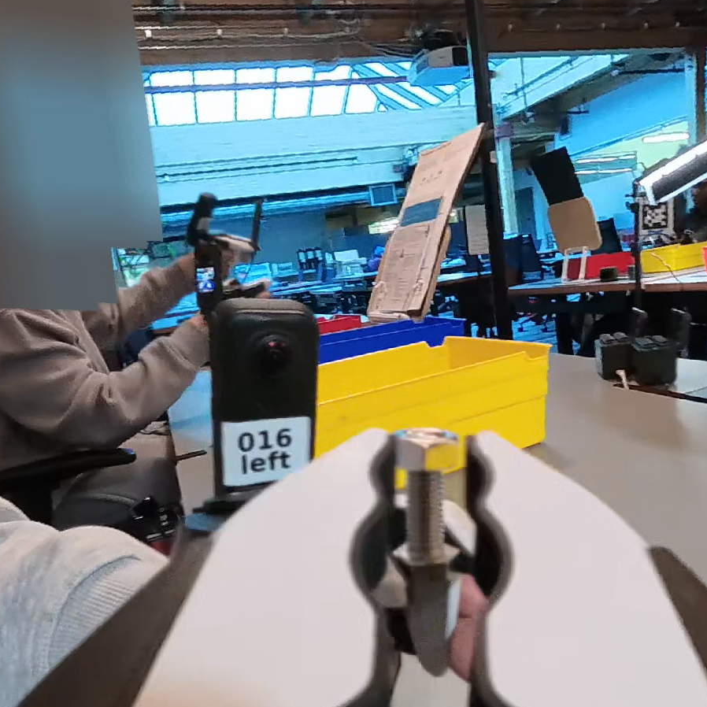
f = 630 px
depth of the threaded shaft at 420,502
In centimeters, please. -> 15.1 centimeters from the camera.
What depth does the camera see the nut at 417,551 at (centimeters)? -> 15.6 centimeters, roughly.
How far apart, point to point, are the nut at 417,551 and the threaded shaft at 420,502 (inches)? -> Somewhere around 0.6 inches.
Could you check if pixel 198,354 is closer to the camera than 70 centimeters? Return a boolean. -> False
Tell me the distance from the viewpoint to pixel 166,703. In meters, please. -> 0.068 meters or so.
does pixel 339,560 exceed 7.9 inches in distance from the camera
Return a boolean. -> False
